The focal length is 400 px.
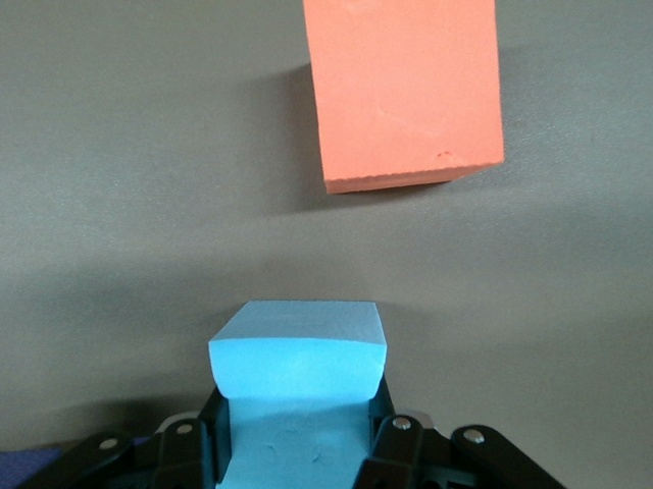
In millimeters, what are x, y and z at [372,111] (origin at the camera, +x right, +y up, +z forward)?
(14, 43, 125)

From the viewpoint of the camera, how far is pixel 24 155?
188 millimetres

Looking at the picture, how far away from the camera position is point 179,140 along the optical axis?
0.186 m

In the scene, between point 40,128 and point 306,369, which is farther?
point 40,128

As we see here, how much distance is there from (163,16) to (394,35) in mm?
122

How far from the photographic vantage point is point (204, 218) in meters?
0.188

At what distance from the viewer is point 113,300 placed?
0.191 metres

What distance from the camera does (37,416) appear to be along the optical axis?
0.196 meters

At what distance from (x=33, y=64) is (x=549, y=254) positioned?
10.26 inches

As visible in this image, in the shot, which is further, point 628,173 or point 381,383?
point 628,173

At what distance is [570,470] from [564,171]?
0.480 ft

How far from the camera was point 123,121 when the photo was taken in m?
0.186

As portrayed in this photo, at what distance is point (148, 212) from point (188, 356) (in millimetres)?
72

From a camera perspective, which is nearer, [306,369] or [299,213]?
[306,369]

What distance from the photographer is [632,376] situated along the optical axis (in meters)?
0.189

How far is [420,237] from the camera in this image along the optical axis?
0.613ft

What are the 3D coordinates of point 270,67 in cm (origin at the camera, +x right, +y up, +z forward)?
(-2.7, 8.3, 18.3)

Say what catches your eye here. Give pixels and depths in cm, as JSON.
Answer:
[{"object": "light blue cube", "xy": [297, 376], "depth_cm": 13.3}, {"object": "orange cube", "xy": [408, 93], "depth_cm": 12.5}]
